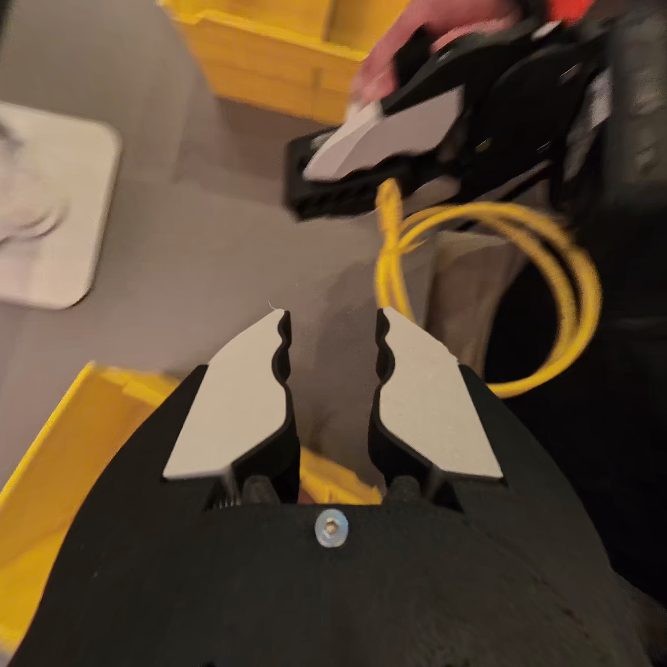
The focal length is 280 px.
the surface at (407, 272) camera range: 14.3 in
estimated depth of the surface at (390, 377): 3.4 in
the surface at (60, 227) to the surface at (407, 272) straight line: 16.5 in
